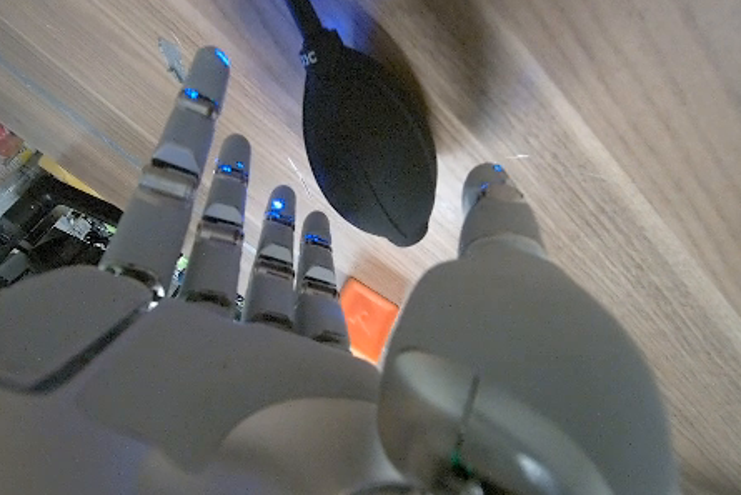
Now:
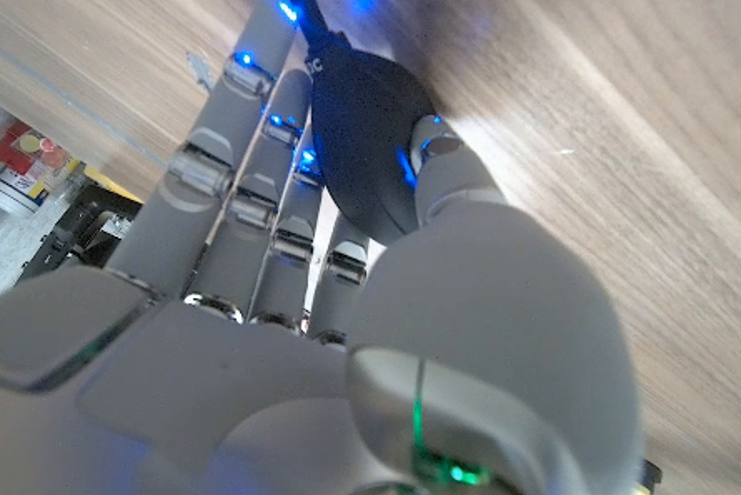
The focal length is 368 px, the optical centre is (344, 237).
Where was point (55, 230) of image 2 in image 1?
[1, 222]
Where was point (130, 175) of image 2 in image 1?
[90, 168]
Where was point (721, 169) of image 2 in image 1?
[654, 177]
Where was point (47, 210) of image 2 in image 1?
out of view
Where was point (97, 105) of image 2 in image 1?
[58, 90]
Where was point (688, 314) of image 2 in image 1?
[627, 319]
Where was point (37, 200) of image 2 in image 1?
out of view
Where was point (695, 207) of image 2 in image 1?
[632, 213]
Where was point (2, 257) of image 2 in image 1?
out of view
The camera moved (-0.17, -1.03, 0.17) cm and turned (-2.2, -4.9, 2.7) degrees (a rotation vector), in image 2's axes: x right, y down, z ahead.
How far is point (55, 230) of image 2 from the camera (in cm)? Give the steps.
In image 1: (1, 222)
Lens distortion: small
Without the rotation = (1, 222) rotated by (2.2, 4.9, -2.7) degrees = (55, 224)
Disparity in y = 224 - 230 = -6 px, too small to triangulate
Depth by eye ≈ 69.9 cm
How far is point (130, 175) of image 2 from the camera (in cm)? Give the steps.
In image 1: (90, 168)
Lens distortion: small
Without the rotation = (90, 168) rotated by (2.2, 4.9, -2.7) degrees = (129, 168)
Disparity in y = 168 - 175 = -7 px, too small to triangulate
Depth by eye ≈ 53.3 cm
